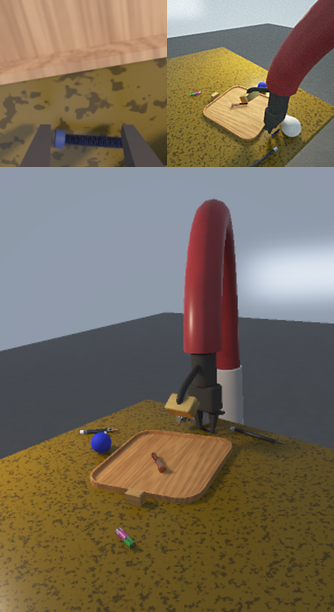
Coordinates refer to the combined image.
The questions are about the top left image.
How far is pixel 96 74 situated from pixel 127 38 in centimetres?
1.9

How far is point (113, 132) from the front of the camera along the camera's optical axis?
131 mm

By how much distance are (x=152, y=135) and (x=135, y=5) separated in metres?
0.063

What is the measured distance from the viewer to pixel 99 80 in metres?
0.114

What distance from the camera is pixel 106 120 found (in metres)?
0.126

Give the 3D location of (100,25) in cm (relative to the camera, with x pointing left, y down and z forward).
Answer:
(-0.6, -1.8, 9.6)

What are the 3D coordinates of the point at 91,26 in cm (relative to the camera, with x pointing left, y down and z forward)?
(-0.3, -1.8, 9.7)

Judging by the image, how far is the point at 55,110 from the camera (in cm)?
12.2

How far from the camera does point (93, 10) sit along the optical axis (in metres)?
0.093

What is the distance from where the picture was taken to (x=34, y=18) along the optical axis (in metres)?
0.094

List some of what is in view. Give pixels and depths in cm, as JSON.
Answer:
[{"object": "bolt", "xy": [85, 140], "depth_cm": 12.5}]

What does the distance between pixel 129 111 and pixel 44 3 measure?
0.057m

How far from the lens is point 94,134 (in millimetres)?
131

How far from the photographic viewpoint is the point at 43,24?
0.095 m
